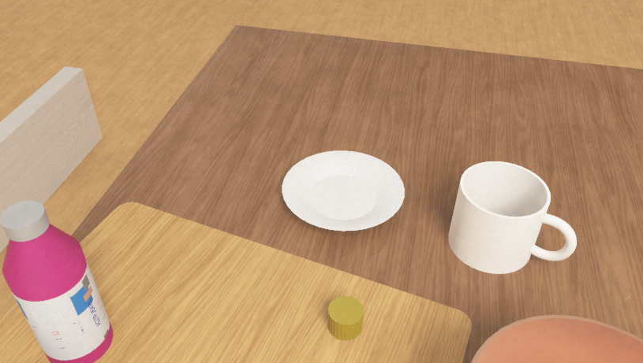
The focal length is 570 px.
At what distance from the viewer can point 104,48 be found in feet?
8.790

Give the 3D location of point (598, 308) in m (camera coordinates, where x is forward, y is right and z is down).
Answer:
(0.549, 0.269, 0.123)

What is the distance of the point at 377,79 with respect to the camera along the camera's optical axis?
881 mm

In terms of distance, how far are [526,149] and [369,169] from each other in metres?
0.220

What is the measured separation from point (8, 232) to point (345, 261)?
31.6cm

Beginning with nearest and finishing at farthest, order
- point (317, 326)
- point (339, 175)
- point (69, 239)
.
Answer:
point (69, 239) < point (317, 326) < point (339, 175)

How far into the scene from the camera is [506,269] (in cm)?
57.8

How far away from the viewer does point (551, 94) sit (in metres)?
0.850

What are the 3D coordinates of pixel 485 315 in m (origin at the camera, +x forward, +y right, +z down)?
(0.542, 0.157, 0.128)

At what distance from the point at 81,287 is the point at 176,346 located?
107 mm

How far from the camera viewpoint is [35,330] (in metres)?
0.462

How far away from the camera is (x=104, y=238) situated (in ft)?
2.010

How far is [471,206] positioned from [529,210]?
9.2 centimetres

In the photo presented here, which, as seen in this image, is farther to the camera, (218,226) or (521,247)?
(218,226)

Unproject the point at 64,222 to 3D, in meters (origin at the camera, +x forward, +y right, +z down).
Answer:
(1.785, -0.809, 0.129)

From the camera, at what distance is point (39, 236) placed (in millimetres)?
417

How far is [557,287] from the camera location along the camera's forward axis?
1.867ft

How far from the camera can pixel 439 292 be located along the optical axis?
562 mm

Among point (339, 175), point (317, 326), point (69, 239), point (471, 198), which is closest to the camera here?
point (69, 239)

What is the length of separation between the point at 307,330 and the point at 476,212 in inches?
7.74

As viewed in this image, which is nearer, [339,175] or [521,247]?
[521,247]

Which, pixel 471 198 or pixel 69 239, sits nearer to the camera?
pixel 69 239

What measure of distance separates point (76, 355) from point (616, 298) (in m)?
0.506
